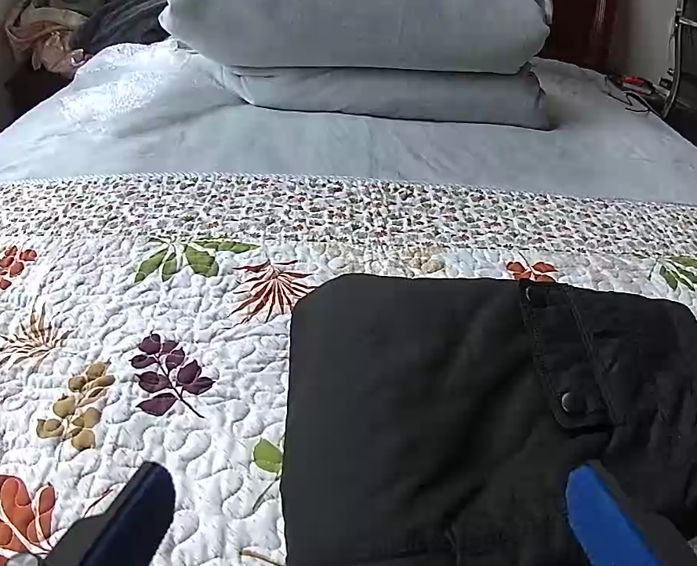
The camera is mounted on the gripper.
- Tell me if the spot at column 191, row 538 is nearer to the camera than 40 centimeters. Write 1 for yes and 0 for no.
- 1
- How far does the spot at column 376, row 486 lie from the point of view of this shot?
- 21.8 centimeters from the camera.
- Tell me the distance from the viewpoint to the spot at column 95, row 350.
- Around 38.1 centimeters.
- Give me the direct distance from the spot at column 685, row 57 to the spot at column 524, row 252.
- Close to 137.9 centimeters.
- Camera distance of the spot at column 685, row 57?
- Its depth is about 122.8 centimeters.
- Determine whether the spot at column 277, row 475 is located at a distance greater than 60 centimeters from the camera. Write 1 for yes and 0 for no.
- 0
- Distance from the spot at column 191, row 538 to the spot at column 95, row 350?
- Straight line: 20.7 centimeters.
- What is the depth value of the spot at column 524, row 252?
- It's roughly 55.8 centimeters from the lens.
